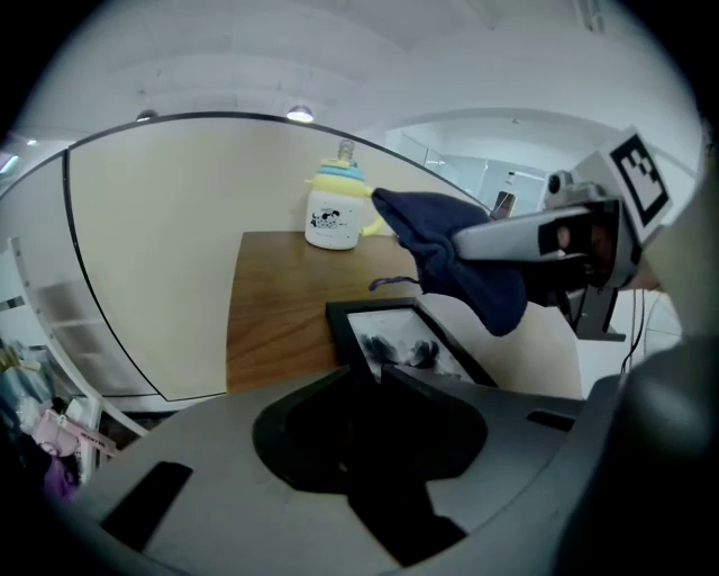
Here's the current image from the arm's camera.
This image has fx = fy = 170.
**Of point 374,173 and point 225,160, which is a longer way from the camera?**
point 374,173

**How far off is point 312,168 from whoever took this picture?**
35.2 centimetres

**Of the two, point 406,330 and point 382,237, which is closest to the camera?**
point 406,330

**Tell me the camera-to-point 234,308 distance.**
14.6 centimetres

